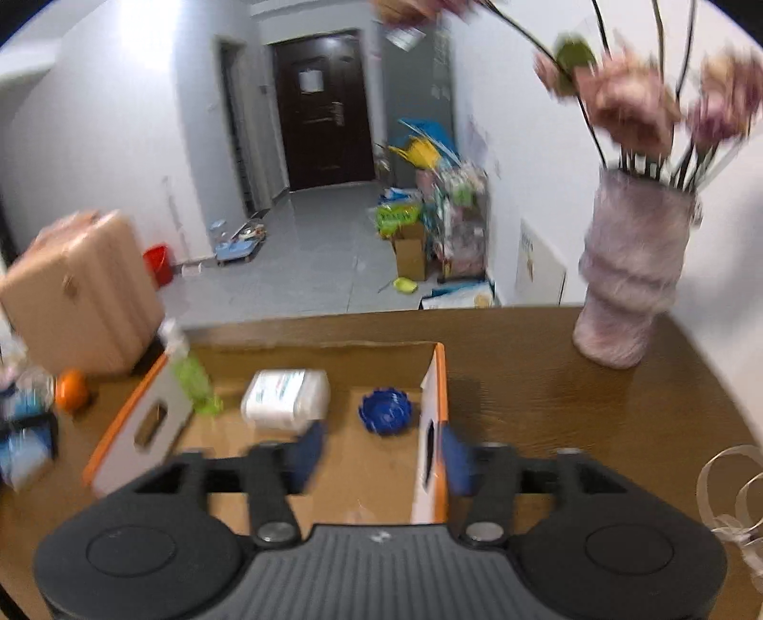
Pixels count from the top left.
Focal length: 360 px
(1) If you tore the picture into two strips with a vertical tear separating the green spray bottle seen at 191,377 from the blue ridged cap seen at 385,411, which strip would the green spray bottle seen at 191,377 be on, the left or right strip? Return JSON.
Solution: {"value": "left"}
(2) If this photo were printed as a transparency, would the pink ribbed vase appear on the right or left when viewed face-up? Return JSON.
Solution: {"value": "right"}
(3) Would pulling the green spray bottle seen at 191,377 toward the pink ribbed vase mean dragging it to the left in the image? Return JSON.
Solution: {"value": "no"}
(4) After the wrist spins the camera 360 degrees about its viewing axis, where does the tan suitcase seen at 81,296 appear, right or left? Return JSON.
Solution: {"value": "left"}
